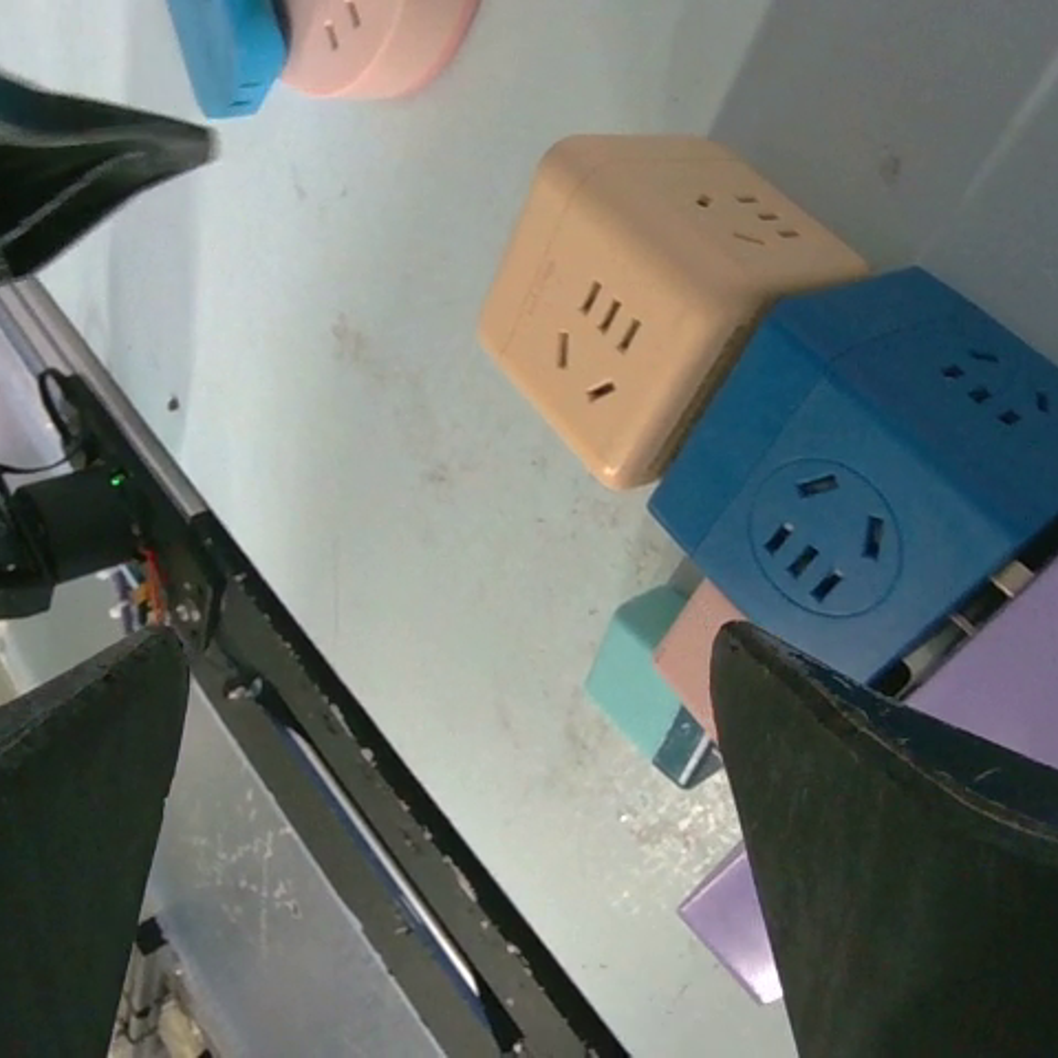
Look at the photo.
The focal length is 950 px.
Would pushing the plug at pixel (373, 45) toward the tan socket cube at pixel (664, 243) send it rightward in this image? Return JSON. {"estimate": "yes"}
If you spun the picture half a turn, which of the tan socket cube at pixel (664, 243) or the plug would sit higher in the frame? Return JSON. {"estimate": "the tan socket cube"}
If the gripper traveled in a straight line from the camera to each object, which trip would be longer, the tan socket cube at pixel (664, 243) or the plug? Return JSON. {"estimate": "the plug"}
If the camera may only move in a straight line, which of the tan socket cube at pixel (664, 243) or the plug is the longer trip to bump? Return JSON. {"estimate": "the plug"}
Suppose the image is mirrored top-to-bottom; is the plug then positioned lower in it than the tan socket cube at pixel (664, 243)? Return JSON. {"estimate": "yes"}
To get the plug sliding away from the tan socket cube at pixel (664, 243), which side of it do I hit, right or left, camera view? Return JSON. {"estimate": "right"}
